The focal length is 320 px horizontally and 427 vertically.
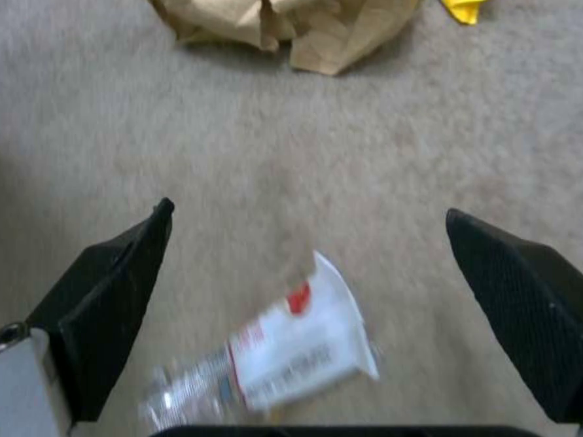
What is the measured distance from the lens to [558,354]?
73mm

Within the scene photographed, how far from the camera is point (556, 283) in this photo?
7.8 centimetres

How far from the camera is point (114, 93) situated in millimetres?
214

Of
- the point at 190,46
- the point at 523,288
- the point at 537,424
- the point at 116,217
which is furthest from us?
the point at 190,46

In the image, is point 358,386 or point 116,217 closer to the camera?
point 358,386

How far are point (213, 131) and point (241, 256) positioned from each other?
64mm

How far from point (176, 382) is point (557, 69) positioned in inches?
9.87

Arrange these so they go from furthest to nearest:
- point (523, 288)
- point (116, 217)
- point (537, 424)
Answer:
1. point (116, 217)
2. point (537, 424)
3. point (523, 288)

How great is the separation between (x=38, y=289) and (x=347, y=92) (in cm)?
20.0

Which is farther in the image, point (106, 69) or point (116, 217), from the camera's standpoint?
point (106, 69)

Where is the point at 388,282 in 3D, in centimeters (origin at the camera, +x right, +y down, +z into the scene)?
(4.8, 2.4, 15.8)

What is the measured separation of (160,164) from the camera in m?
0.191

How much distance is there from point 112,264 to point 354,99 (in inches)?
5.98

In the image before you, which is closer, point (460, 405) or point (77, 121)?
point (460, 405)

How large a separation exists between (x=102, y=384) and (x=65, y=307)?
0.018 meters

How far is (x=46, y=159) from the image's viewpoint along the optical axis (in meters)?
0.205

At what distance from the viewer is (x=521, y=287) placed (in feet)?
0.274

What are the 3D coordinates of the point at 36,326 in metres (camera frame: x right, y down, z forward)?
(-0.055, 0.017, 0.066)

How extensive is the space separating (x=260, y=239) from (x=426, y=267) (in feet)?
0.280

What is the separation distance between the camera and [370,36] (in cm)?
18.8

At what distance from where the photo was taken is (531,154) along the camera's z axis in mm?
175

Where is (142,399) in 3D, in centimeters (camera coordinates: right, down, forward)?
(-7.2, 6.5, 15.0)

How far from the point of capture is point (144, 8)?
243mm
